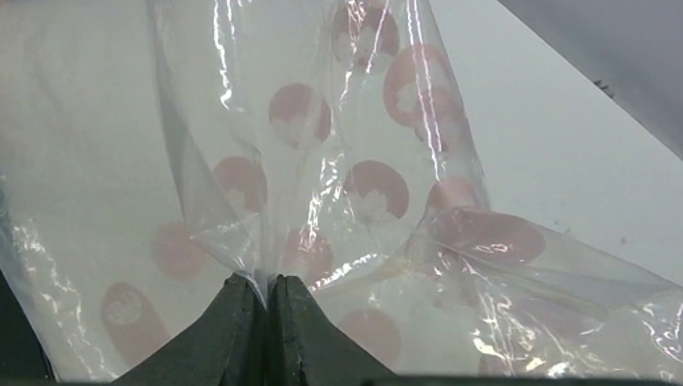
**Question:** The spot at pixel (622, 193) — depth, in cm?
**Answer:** 65.6cm.

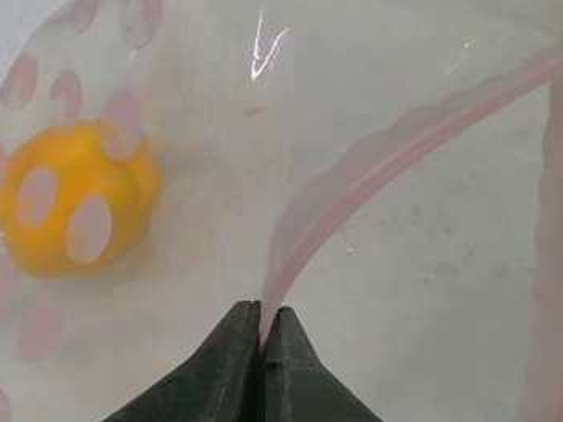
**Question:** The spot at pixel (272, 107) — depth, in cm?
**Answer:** 41.2cm.

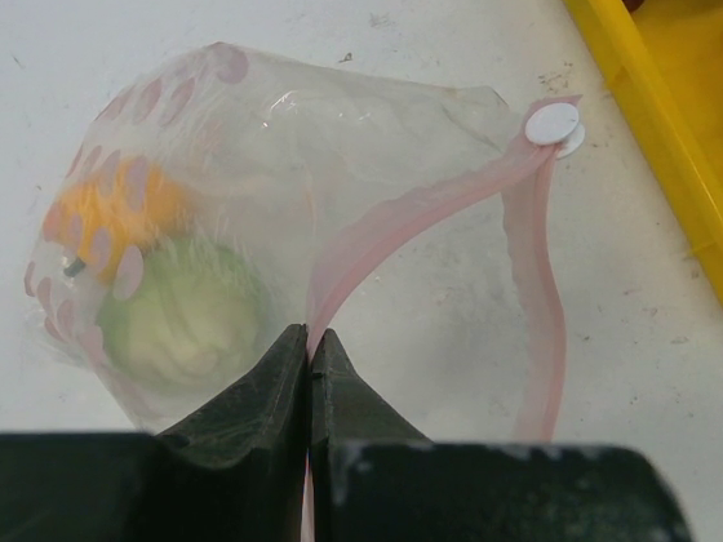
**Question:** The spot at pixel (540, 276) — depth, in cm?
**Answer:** 37.3cm.

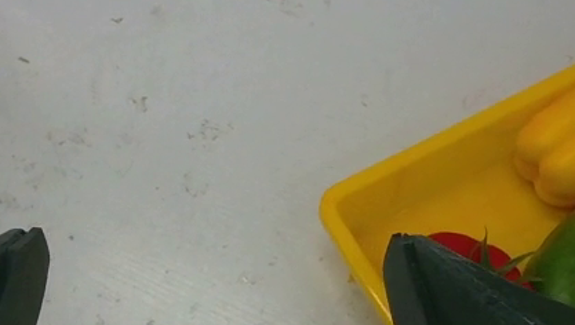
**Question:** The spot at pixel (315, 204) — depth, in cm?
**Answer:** 45.5cm.

